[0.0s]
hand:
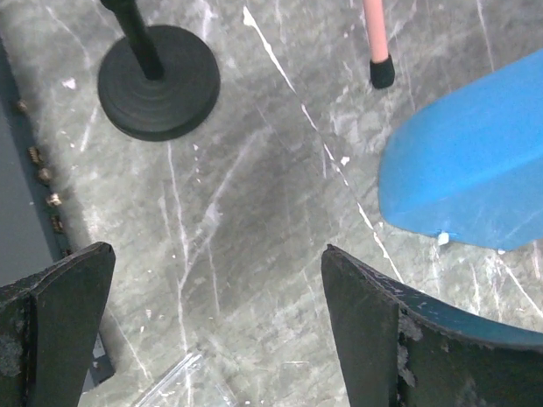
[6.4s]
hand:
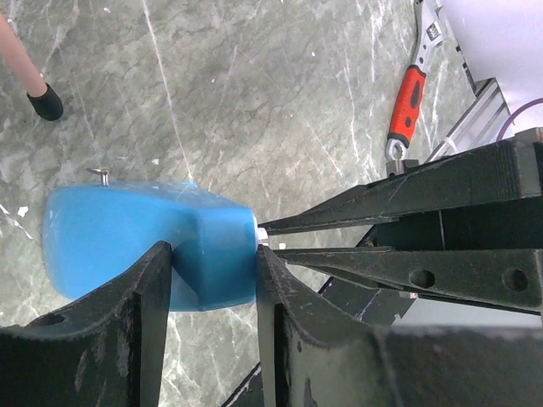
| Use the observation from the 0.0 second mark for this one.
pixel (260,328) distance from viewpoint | 0.296 m |
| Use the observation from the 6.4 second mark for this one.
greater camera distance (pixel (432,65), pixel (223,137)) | Pixel (432,65) |
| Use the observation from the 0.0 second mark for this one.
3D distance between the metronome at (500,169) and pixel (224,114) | 0.214 m |
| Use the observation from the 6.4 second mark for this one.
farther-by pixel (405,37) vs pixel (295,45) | 0.109 m |
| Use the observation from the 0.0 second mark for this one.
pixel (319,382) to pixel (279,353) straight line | 0.036 m |
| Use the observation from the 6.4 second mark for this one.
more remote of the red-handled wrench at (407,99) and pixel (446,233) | The red-handled wrench at (407,99) |
